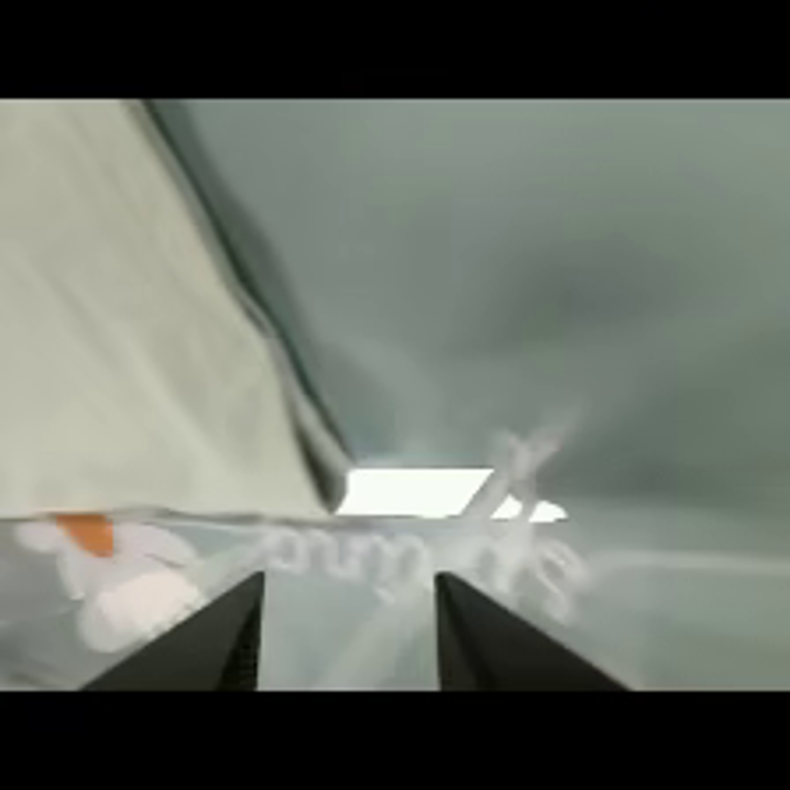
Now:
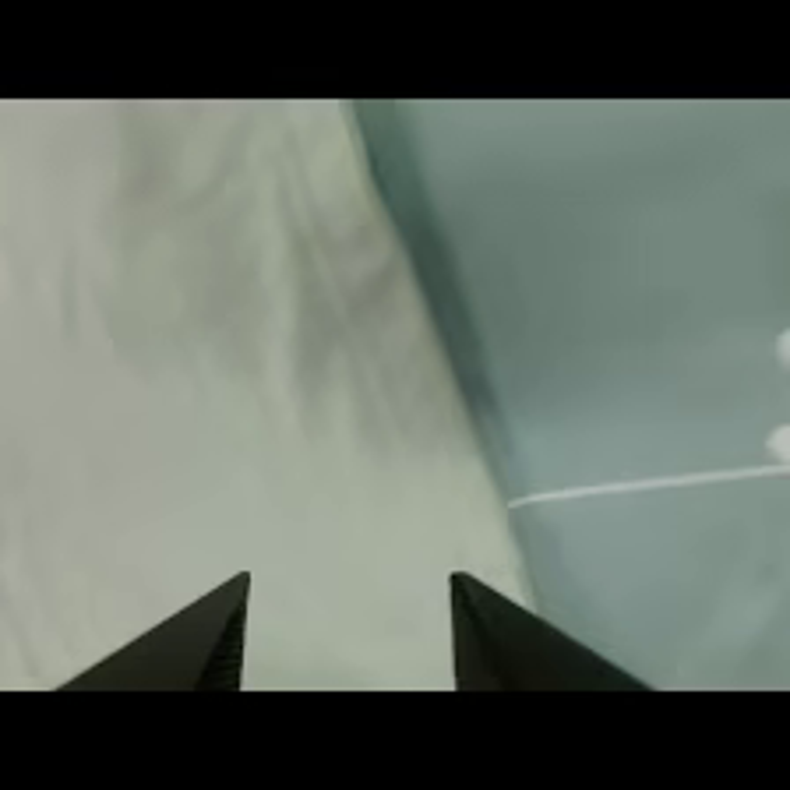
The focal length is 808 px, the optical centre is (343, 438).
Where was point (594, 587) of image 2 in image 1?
[707, 656]
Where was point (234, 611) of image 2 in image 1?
on the gripper
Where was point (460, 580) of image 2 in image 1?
on the gripper
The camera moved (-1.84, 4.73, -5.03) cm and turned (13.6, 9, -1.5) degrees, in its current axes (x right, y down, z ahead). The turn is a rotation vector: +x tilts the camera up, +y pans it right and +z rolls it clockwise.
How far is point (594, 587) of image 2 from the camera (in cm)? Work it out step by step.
Match in image 1: (707, 656)
Lens distortion: small
Corrected for the turn = (707, 656) rotated by (-13.6, -9, 1.5) degrees = (582, 869)
Shift in y = 869 − 587 = 282 px
Pixels from centre = 869 − 438 = 431 px
Depth = (focal length × move down − pixels from centre × move ahead) ÷ shift = (808 × 4.73 − 431 × (-5.03)) ÷ 282 = (3821.84 − (-2167.93)) ÷ 282 = 5989.77 ÷ 282 = 21.2 cm
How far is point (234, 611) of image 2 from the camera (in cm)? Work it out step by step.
Match in image 1: it moves with the camera, so can't triangulate
Depth by eye ≈ 17.2 cm
